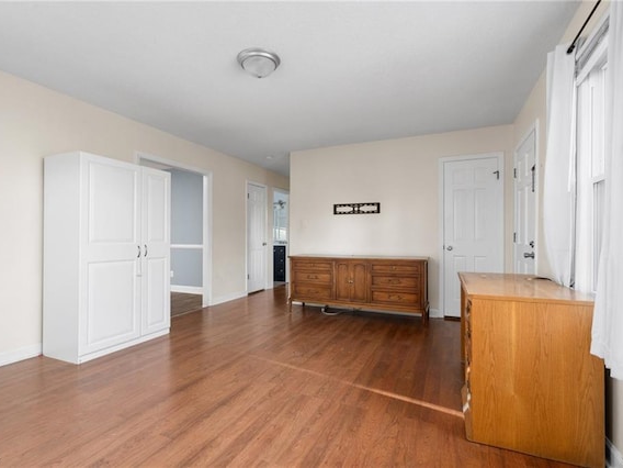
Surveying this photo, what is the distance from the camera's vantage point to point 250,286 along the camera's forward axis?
6156 mm

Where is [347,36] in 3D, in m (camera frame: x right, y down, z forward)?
(0.24, -1.34, 2.23)

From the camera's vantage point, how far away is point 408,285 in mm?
4139

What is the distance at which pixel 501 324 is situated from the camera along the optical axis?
1.71 m

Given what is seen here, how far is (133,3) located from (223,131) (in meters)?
2.32

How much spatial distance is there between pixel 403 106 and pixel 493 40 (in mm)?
1201

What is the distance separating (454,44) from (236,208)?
13.5 feet

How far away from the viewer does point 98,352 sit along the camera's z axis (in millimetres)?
2864

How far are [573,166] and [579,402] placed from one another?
1347 mm

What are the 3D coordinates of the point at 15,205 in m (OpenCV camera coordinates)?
(-2.58, -0.24, 2.75)

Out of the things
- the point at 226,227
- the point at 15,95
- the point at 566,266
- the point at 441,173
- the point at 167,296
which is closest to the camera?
the point at 566,266

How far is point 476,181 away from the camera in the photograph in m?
4.32

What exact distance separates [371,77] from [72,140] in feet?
9.71

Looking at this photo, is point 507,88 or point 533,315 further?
point 507,88

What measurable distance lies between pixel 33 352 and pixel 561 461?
3.91 m

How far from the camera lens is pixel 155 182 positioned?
346cm

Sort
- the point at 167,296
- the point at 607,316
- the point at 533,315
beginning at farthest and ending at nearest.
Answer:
the point at 167,296, the point at 533,315, the point at 607,316

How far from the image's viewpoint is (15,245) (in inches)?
108

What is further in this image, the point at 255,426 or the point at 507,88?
the point at 507,88

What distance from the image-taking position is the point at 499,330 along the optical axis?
1705mm

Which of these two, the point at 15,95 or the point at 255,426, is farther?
the point at 15,95

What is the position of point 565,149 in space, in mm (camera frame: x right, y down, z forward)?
(1562, -517, 2060)

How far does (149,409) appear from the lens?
2.00 metres
